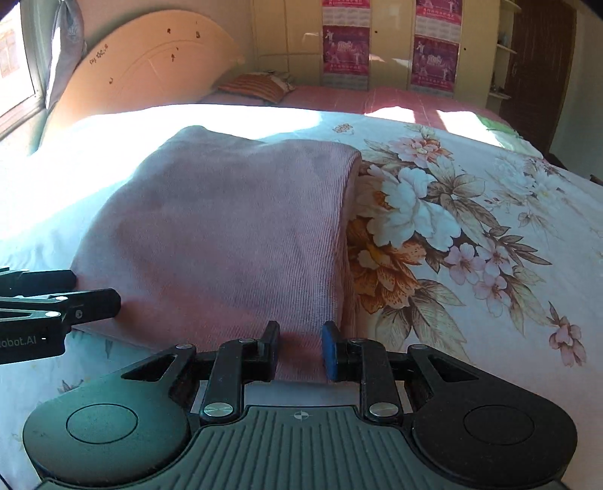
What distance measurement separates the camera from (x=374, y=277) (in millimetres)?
206

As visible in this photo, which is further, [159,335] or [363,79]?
[363,79]

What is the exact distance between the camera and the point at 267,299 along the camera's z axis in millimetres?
153

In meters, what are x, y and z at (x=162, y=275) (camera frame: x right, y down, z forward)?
(-0.082, 0.009, 0.152)

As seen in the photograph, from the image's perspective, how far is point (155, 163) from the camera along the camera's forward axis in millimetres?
225

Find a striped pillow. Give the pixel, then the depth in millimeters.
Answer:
(260, 87), 1442 millimeters

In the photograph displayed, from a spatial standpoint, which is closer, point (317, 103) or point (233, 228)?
point (233, 228)

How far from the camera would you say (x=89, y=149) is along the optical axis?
1.313 ft

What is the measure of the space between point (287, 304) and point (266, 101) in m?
1.607

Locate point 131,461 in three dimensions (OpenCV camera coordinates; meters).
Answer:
(-0.032, 0.037, 0.035)

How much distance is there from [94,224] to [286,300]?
16.8cm

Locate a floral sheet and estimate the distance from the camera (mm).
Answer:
(452, 234), 237 mm

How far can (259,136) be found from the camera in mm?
391

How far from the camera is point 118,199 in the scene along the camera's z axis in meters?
0.194

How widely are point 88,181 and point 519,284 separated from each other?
56.3cm

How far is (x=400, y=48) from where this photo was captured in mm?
1708

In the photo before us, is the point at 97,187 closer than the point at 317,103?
Yes

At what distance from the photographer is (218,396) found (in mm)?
62

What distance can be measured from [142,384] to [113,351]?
5.81 inches
